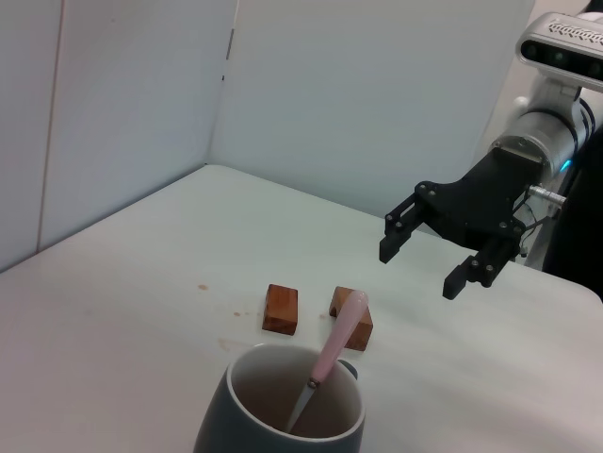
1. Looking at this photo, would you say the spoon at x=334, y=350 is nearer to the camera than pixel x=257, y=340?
Yep.
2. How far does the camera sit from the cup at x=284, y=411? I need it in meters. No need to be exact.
0.35m.
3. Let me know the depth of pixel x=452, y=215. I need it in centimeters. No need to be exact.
43cm.
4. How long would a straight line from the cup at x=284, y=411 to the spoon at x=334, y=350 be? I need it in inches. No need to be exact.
2in.
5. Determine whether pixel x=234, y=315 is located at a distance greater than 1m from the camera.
Nope.
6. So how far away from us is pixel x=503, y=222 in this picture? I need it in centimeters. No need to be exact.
42cm.
